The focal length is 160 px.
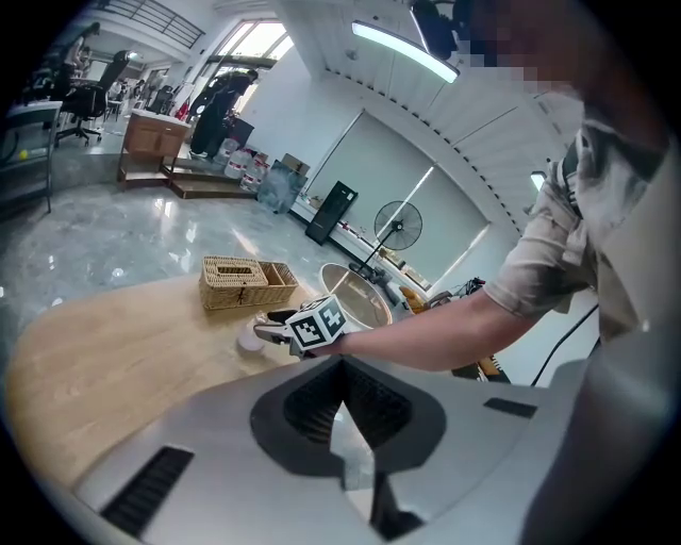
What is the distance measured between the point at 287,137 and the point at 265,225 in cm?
219.7

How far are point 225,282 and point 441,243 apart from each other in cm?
381.7

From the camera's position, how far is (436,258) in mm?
3303

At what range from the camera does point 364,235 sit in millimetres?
3371

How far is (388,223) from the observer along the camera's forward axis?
2978mm

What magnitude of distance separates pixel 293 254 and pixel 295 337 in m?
1.847

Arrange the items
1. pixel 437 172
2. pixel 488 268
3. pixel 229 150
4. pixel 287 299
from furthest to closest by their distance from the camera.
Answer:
1. pixel 488 268
2. pixel 437 172
3. pixel 229 150
4. pixel 287 299

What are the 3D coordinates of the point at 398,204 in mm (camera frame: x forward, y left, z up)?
(2831, -1081, 1319)

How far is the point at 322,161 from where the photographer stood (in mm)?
2837

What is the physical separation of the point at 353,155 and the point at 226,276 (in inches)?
135.24

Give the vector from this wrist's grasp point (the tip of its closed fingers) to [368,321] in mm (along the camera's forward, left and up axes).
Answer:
(1069, -196, -311)

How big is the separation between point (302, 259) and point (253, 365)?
1789 mm

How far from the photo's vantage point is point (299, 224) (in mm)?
3115

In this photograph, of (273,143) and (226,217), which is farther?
(273,143)

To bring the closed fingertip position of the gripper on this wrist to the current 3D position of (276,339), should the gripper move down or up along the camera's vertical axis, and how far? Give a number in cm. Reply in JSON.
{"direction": "down", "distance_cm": 7.9}

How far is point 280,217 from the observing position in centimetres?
275.7

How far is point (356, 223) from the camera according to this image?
329.7cm

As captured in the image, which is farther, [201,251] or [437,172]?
[437,172]

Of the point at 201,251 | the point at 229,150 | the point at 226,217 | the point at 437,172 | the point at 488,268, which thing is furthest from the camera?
the point at 488,268

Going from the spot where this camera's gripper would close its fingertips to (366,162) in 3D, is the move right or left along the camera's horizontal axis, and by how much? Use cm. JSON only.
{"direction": "right", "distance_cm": 48.9}

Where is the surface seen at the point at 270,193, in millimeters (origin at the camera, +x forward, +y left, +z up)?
(2604, 1287, 1471)

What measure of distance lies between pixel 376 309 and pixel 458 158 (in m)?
3.377

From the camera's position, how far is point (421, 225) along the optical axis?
2.371 m

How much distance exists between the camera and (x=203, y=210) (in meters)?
1.447

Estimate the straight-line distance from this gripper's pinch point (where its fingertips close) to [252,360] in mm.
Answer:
400

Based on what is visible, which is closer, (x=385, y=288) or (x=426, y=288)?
(x=385, y=288)

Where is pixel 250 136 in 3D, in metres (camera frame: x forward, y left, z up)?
(2.663, 2.042, 3.084)
